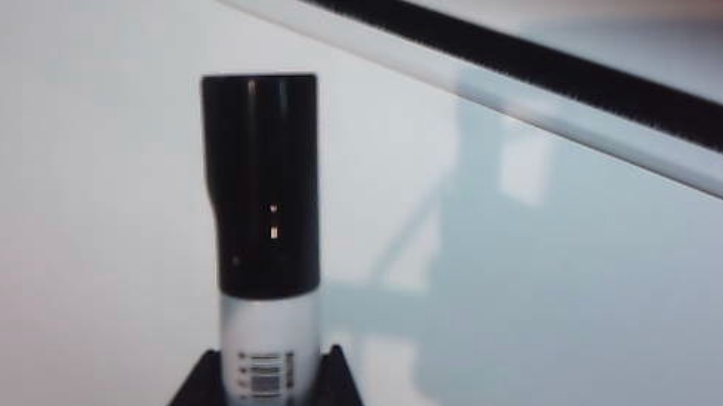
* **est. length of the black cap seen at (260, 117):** 29 mm
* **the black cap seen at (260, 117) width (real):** 15 mm
